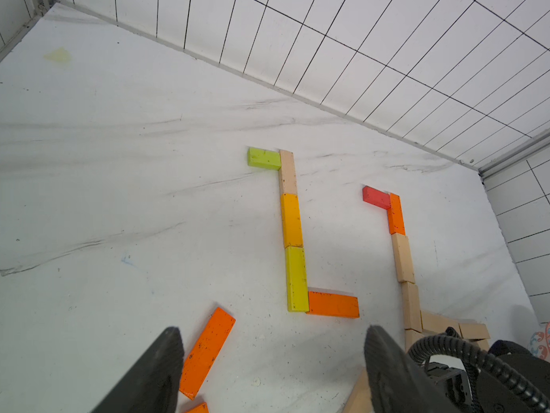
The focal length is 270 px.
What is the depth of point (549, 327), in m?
0.53
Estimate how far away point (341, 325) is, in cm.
40.9
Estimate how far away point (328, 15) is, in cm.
50.6
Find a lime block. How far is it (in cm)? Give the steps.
Location: (262, 159)
Edges: (247, 156), (280, 161)
Apparent size = sqrt((280 - 247)^2 + (161 - 156)^2) = 33 px
Actual size: about 6.1 cm
Depth = focal length * actual size / apparent size = 270 * 6.1 / 33 = 49.9 cm
